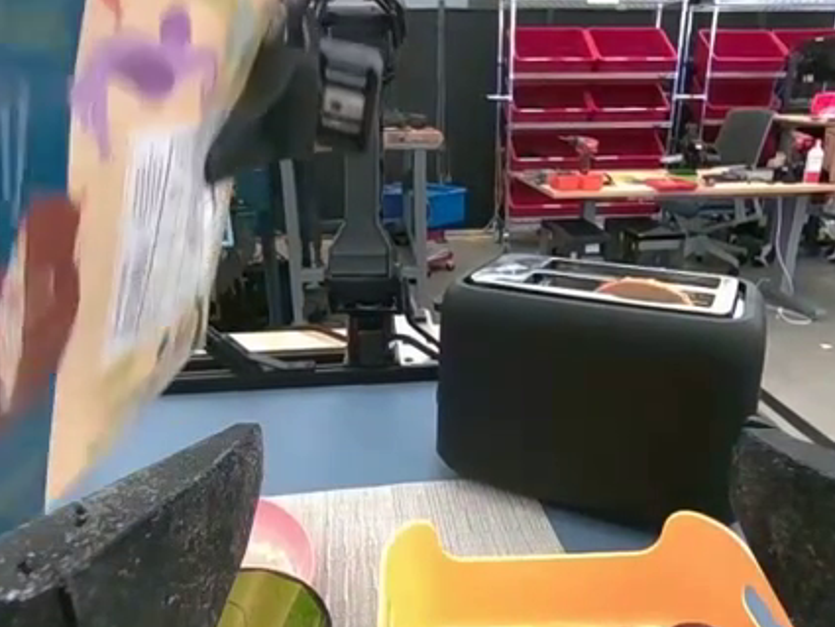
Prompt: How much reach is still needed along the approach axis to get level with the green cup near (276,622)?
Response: 12.8 centimetres.

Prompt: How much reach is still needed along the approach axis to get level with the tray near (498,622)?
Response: 20.2 centimetres.

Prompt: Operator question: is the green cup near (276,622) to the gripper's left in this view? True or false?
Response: True.

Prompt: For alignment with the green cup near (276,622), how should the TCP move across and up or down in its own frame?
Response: Left: 8.0 centimetres, down: 16.7 centimetres.

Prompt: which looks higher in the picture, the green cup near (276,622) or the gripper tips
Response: The gripper tips.

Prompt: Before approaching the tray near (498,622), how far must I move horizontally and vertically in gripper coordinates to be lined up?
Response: Right: 3.1 centimetres, down: 24.0 centimetres.

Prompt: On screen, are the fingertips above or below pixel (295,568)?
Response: Above.

